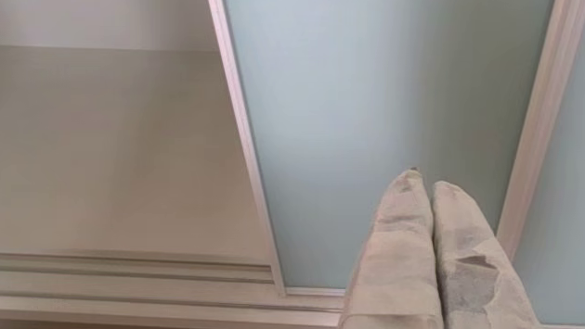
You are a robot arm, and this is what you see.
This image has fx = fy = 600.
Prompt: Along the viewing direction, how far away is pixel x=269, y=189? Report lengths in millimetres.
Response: Around 687 millimetres.

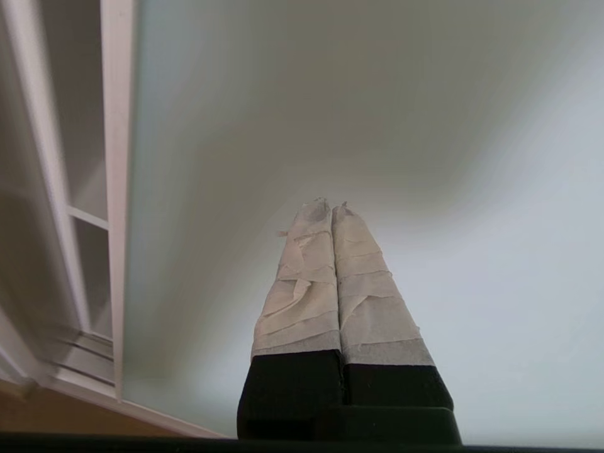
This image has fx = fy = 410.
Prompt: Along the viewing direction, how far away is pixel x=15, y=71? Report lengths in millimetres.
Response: Around 268 millimetres.

